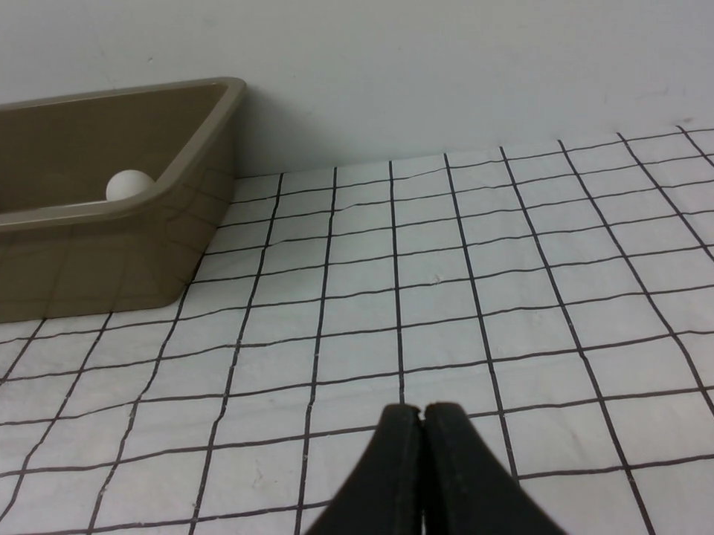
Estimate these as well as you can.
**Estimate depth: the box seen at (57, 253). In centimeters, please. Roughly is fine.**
43cm

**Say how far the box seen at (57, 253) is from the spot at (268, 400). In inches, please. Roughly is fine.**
7in

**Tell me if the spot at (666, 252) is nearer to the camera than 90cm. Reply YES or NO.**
YES

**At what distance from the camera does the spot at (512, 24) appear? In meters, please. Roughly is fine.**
0.53m

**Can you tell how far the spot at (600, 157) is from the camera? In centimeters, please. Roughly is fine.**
54cm

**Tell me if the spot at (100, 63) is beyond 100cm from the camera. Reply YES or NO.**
NO

